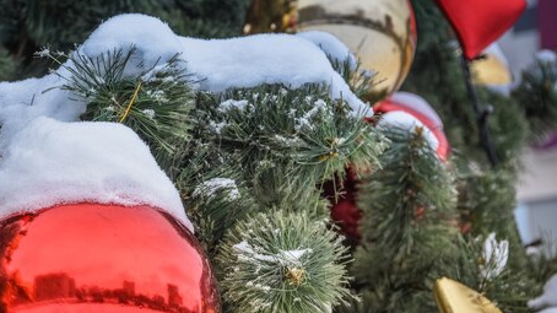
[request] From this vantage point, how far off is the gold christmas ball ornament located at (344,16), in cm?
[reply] 113.9 cm
